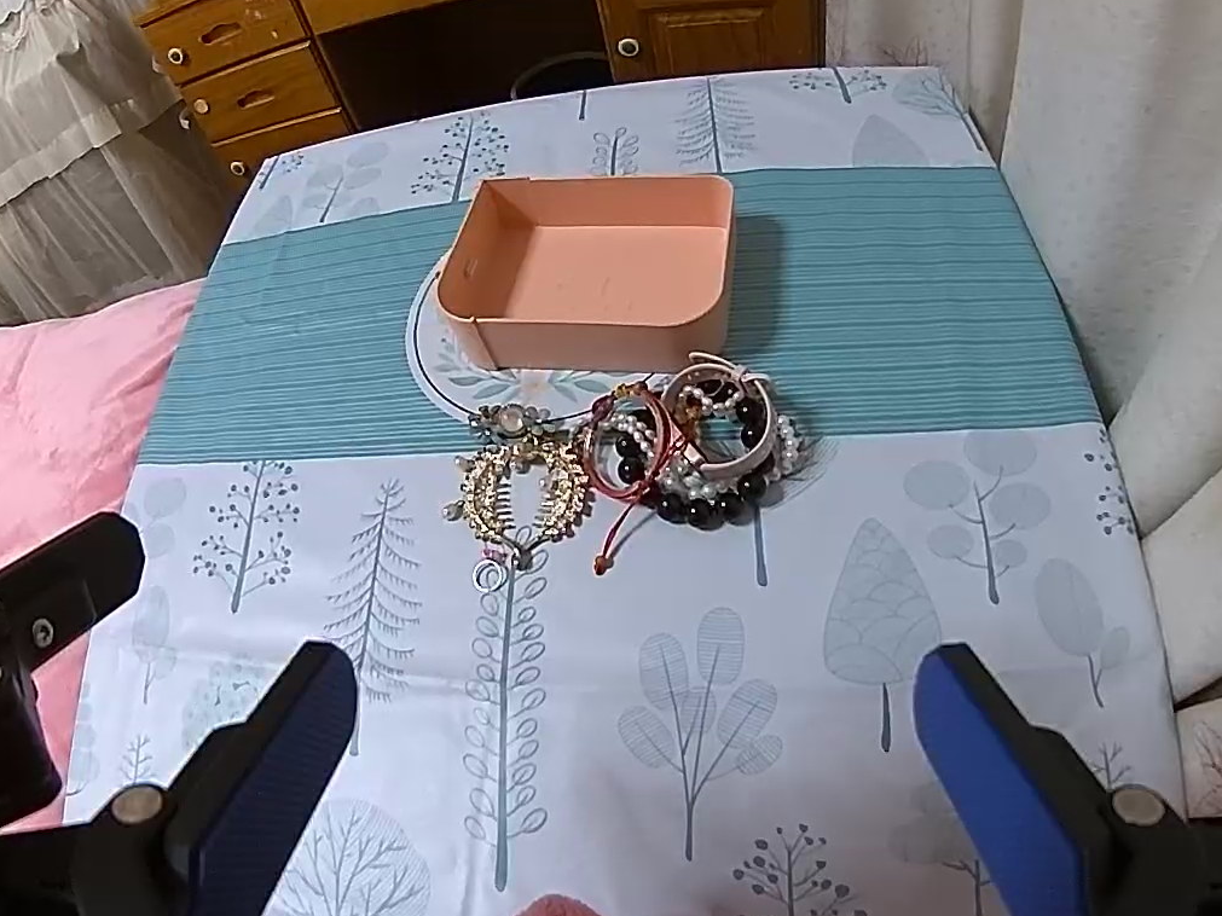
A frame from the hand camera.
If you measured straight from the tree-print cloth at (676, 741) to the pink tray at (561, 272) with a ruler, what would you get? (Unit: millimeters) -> 312
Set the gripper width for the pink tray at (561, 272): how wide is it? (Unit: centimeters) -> 18.6
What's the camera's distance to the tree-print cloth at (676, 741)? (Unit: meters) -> 0.329
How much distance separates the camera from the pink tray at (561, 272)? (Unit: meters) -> 0.492
